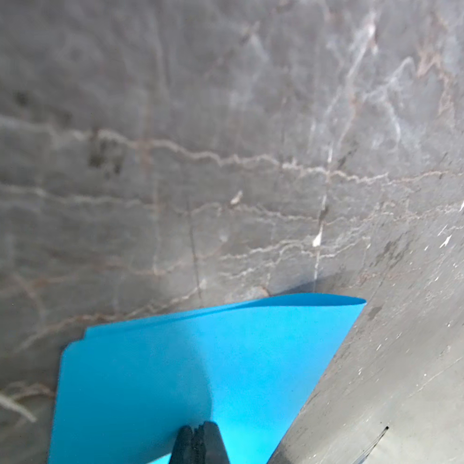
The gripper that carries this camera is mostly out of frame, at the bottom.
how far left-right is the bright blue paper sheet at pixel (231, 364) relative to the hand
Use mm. 10 millimeters right
